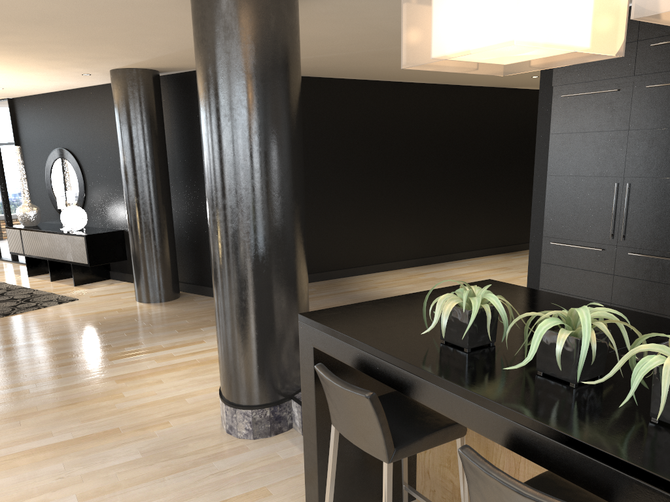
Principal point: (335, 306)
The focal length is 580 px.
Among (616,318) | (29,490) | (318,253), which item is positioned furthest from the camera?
(318,253)

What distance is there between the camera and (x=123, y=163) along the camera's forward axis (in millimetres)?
6826

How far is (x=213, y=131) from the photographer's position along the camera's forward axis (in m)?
3.24

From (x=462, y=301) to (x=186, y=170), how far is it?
599 centimetres

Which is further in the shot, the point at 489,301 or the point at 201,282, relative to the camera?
the point at 201,282

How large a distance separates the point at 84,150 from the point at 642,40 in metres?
7.24

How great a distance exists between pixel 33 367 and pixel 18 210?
484 centimetres

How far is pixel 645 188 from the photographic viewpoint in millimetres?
4271

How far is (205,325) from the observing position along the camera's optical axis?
6.20 meters

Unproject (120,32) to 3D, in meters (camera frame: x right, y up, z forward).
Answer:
(-1.74, 2.22, 4.67)

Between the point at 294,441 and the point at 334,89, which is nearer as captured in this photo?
the point at 294,441

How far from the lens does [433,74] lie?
759cm

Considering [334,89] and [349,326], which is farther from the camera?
[334,89]

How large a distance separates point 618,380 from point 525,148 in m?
9.00

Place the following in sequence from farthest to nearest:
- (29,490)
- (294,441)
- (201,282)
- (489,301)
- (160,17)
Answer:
(201,282) > (160,17) > (294,441) > (29,490) > (489,301)

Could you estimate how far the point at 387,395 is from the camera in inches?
96.4

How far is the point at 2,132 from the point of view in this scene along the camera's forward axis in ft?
31.6

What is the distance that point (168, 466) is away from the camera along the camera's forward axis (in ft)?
11.1

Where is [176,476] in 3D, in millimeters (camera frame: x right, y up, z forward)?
(-893, -961, 3264)

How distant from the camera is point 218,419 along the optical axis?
396 cm

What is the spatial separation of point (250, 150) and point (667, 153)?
297 centimetres

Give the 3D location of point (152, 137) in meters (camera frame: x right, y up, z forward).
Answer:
(-2.14, 1.98, 6.76)

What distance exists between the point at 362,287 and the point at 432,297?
504cm
